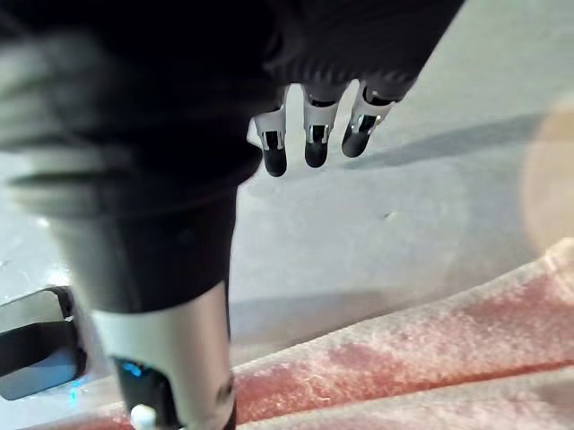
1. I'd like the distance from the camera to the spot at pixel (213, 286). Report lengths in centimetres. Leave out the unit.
6.0
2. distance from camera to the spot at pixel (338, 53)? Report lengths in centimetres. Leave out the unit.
6.1
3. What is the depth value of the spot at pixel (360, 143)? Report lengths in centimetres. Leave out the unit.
15.8
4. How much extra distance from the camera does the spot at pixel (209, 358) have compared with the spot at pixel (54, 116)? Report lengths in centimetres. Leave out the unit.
2.1
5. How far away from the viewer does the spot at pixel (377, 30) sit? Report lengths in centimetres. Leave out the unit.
6.1
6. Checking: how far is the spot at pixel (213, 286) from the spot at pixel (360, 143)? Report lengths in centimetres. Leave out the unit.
13.1
